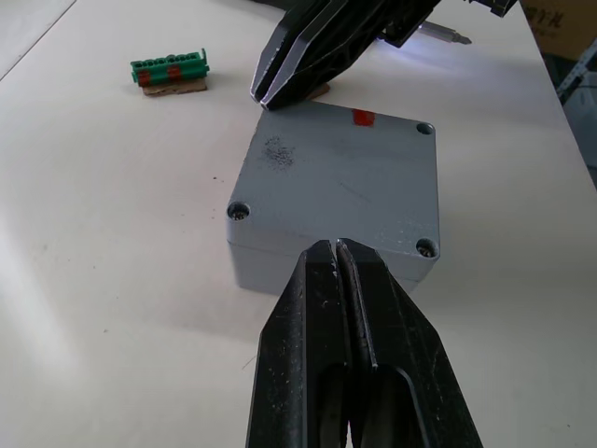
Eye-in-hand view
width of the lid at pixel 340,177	0.08 m
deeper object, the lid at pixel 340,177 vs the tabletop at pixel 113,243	the tabletop
